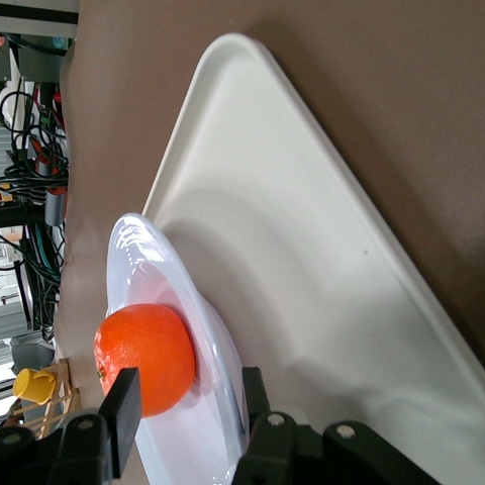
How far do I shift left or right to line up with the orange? Left 2.8 cm.
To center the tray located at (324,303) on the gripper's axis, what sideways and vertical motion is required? Right 5.4 cm, up 3.7 cm.
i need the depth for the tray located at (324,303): ~15.7 cm.
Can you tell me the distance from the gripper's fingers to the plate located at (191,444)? ~12.6 cm.
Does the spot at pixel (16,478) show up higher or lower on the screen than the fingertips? Lower.
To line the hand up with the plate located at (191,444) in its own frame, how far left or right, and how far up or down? Left 0.5 cm, down 8.7 cm.
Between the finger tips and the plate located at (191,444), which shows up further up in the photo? The finger tips.
